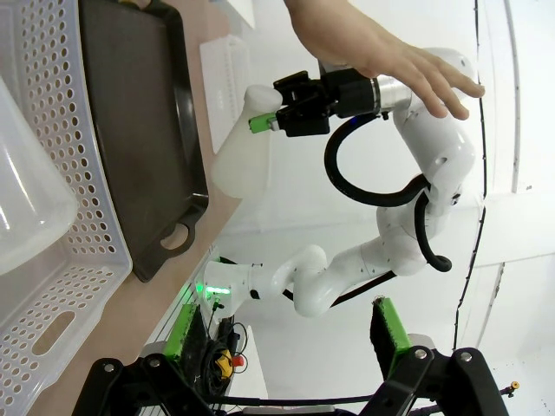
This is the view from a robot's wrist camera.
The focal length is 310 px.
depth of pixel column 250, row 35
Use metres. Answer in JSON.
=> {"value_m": 1.47}
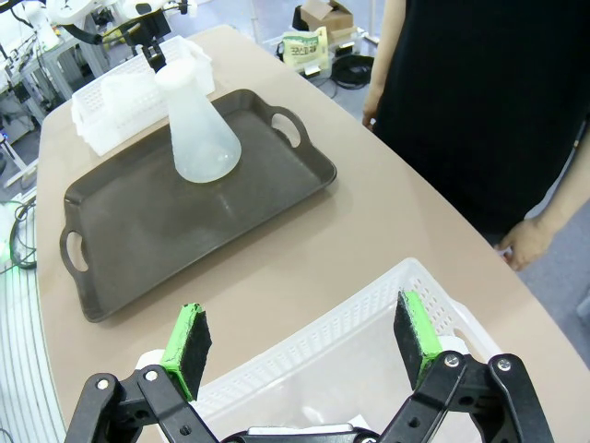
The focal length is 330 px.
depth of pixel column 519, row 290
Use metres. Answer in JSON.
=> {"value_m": 0.34}
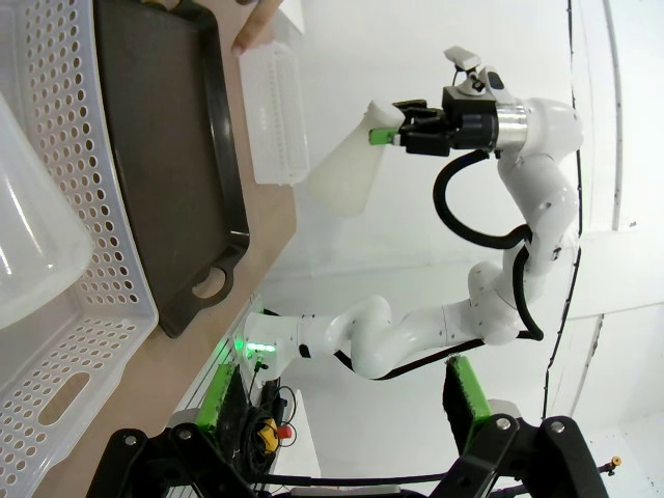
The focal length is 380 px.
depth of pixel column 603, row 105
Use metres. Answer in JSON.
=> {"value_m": 1.28}
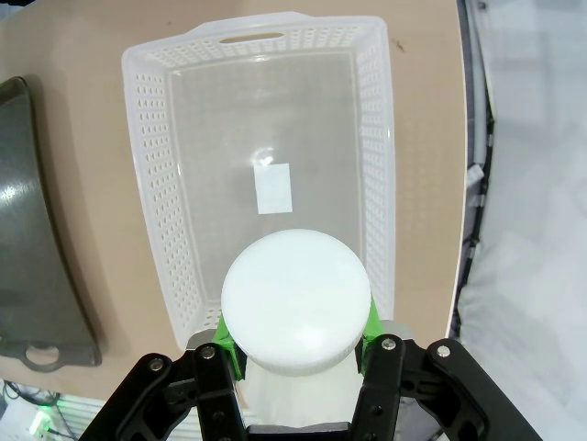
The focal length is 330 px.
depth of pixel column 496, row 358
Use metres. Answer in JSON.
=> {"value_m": 1.14}
